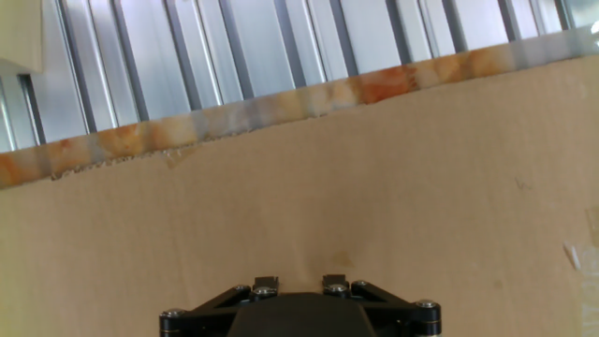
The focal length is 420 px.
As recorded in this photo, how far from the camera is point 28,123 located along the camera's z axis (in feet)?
1.043

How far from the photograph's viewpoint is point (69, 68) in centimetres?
31.8

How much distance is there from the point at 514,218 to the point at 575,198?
0.045m

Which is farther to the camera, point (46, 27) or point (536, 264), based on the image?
point (46, 27)

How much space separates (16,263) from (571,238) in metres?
0.398

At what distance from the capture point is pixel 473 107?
0.305 m

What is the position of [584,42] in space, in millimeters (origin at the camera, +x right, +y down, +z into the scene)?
(206, -97, 310)

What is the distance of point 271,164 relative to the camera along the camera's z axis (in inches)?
12.06

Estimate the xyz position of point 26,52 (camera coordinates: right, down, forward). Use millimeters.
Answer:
(-196, -86, 299)

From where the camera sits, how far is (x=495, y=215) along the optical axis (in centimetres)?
30.1

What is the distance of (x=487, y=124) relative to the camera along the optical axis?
30.4cm

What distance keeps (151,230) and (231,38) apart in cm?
15.3

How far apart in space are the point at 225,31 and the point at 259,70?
0.039 metres

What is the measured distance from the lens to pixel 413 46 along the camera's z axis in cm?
31.4

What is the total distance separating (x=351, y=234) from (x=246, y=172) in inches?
3.46

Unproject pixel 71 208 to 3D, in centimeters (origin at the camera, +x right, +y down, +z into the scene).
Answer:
(-16.8, 2.4, 30.8)

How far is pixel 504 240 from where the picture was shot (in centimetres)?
30.0

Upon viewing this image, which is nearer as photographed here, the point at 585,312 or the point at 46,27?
the point at 585,312

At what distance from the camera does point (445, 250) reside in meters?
0.301

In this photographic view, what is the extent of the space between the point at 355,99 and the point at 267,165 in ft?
0.265
